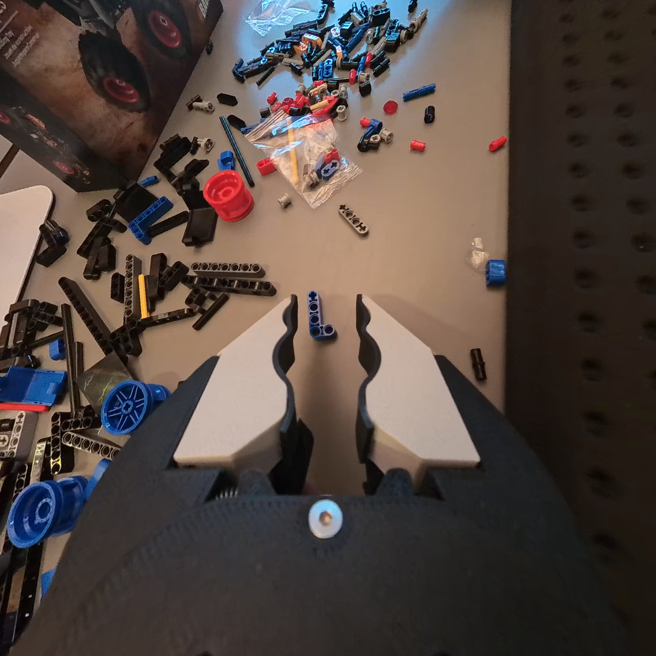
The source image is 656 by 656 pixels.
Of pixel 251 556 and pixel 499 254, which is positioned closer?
pixel 251 556

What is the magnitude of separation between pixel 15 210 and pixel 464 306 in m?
0.42

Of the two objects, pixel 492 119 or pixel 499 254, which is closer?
pixel 499 254

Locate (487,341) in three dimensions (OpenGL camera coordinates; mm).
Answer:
(86, -7, -148)

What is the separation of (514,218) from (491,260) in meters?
0.03

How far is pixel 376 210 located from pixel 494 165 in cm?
8.1

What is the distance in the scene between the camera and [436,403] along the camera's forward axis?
0.249 feet

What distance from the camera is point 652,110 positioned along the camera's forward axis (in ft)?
0.49

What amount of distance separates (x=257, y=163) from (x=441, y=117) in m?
0.14

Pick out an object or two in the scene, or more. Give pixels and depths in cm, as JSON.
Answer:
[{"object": "grey table", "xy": [408, 227], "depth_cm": 18.0}, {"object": "small blue L-shaped beam", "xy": [317, 319], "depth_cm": 17.0}]

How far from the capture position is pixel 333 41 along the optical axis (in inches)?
9.87

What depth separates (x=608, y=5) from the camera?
6.98 inches

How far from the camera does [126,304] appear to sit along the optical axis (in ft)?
0.66

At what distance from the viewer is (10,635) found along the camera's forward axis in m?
0.14

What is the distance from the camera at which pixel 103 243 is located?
22.7 cm

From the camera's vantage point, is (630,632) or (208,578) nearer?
(208,578)

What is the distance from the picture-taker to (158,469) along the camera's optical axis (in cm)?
6.1

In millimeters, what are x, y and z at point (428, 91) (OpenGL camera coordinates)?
(77, 181, -211)
